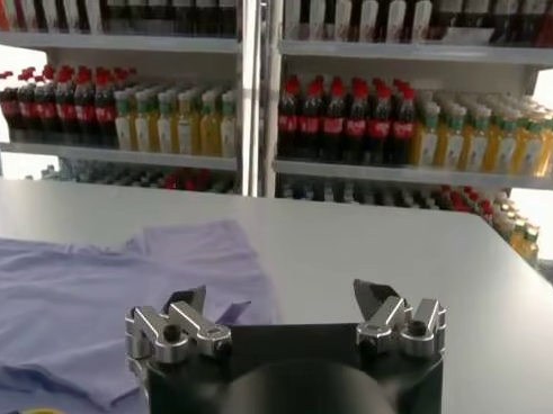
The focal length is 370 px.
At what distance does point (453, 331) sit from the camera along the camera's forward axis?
38.2 centimetres

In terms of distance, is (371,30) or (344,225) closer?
(344,225)

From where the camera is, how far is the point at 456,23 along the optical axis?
103.6cm

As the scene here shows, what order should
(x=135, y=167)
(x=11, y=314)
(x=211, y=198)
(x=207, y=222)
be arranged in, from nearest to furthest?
(x=11, y=314), (x=207, y=222), (x=211, y=198), (x=135, y=167)

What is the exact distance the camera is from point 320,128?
3.774 ft

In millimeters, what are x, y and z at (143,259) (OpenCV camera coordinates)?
(-172, 67, 473)

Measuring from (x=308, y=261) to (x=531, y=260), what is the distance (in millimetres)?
1001

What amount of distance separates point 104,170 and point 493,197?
1475mm

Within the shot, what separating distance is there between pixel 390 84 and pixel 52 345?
1.340m

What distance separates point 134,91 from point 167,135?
0.199 m

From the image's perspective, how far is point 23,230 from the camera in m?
0.543

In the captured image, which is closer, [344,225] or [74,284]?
[74,284]

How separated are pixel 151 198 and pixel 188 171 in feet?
2.424

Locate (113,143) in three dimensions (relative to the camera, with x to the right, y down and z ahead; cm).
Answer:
(-55.9, -21.8, 125.3)

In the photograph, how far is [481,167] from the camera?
1114 mm

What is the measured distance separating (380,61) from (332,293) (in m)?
1.150

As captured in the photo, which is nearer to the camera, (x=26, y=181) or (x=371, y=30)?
(x=26, y=181)

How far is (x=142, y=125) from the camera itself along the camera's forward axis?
1.204m

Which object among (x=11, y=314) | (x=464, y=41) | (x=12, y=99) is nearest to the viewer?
(x=11, y=314)

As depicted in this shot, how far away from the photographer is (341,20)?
105.0 cm

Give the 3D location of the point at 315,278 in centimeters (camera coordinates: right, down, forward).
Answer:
(4.9, 8.9, 45.9)

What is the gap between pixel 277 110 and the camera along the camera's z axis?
1141 millimetres

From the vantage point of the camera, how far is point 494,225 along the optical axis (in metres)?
1.177
